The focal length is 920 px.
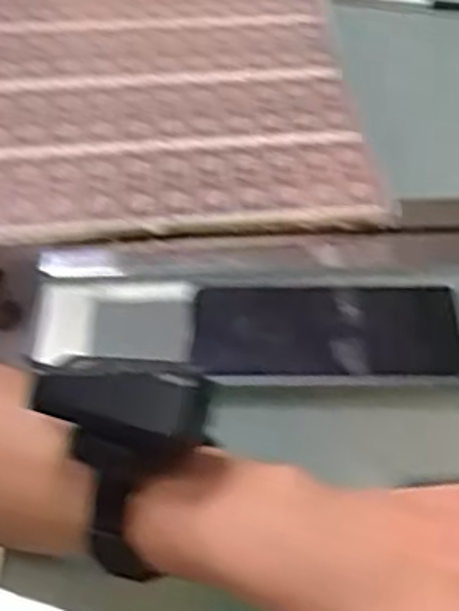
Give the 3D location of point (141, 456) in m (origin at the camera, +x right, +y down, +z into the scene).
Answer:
(-0.033, 0.058, 0.360)

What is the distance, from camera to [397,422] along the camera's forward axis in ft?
1.581

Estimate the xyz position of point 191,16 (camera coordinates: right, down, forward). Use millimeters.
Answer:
(-31, -240, 761)

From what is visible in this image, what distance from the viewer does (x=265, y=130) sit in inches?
25.41

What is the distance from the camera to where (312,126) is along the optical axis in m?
0.649

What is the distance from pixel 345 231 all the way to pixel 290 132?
10.2 centimetres

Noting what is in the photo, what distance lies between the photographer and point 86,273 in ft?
1.853

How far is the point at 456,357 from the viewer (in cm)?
49.8

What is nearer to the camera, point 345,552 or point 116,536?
point 345,552

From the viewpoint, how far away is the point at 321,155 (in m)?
0.623

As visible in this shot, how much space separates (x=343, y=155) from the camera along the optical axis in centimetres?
62.3

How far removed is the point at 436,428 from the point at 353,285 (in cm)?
10.2

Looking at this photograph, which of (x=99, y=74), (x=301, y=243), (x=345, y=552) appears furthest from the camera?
(x=99, y=74)

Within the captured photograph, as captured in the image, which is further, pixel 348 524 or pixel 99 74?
pixel 99 74

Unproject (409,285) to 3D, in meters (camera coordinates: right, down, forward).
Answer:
(0.108, -0.012, 0.545)

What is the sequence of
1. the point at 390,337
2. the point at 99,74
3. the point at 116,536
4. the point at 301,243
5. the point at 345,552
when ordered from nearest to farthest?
the point at 345,552 < the point at 116,536 < the point at 390,337 < the point at 301,243 < the point at 99,74

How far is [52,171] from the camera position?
2.008 feet

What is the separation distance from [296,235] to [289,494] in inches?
9.79

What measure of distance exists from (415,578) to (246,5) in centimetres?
56.3

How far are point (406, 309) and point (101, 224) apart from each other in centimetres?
19.4

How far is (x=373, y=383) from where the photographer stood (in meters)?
0.487

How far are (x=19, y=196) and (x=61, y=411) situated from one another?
25.5cm

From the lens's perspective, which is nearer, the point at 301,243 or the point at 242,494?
the point at 242,494
